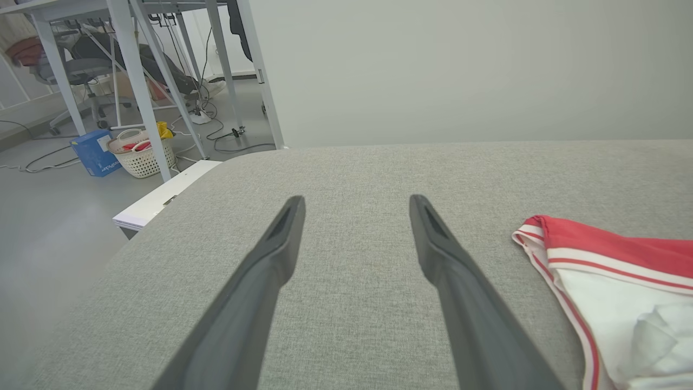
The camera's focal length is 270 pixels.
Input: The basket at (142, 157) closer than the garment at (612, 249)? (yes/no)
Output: No.
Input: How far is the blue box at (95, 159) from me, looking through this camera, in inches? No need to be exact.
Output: 52
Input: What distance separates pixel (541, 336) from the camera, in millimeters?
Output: 177
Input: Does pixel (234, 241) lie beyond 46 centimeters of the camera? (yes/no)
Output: No.
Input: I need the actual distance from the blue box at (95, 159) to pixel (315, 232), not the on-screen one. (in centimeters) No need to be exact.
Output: 166
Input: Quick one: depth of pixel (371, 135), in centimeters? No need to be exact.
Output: 71
